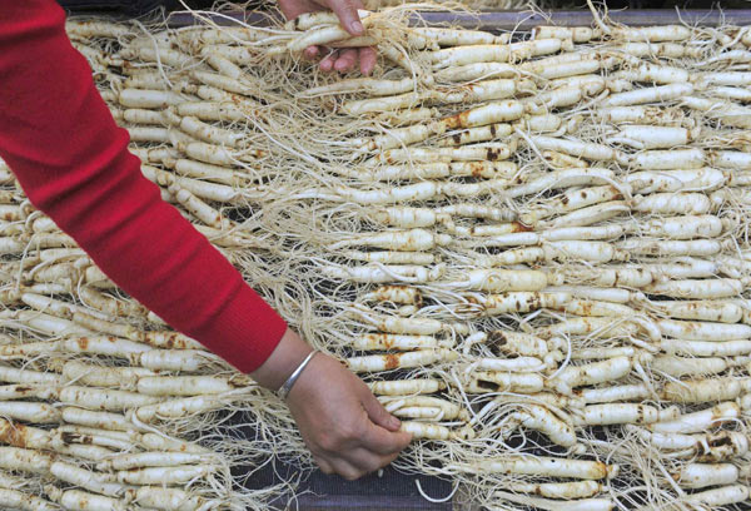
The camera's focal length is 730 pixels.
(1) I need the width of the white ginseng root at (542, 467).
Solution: 2.2cm
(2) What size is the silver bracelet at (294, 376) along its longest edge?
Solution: 5.7cm
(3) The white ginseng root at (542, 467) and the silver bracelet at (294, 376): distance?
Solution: 30.5cm
